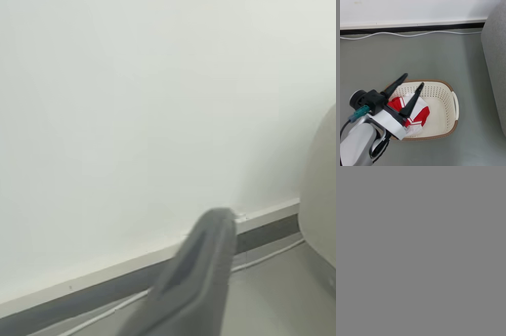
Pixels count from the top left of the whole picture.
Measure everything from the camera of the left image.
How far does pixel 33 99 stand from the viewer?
63.0 centimetres

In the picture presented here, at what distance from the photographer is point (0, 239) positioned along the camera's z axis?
70.0 cm

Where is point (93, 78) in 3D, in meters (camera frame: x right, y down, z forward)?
(-0.079, -0.104, 0.640)

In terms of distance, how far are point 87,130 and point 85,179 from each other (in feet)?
0.228

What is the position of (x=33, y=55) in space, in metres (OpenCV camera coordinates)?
(-0.134, -0.119, 0.605)

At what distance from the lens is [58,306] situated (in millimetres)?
769

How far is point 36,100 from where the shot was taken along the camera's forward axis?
63.1 centimetres

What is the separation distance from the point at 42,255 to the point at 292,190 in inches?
15.60

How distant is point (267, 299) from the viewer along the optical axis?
77.2 cm

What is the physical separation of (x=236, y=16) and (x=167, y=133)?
0.181m

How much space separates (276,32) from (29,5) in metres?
0.305

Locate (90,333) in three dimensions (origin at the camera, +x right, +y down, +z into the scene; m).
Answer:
(-0.101, 0.229, 0.754)

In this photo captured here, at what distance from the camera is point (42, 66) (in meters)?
0.614

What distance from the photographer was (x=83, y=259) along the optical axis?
2.506 ft

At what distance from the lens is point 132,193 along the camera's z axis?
741mm

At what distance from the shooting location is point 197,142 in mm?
740

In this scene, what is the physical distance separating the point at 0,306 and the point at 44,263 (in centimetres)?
7.3

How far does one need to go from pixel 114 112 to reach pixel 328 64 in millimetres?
331
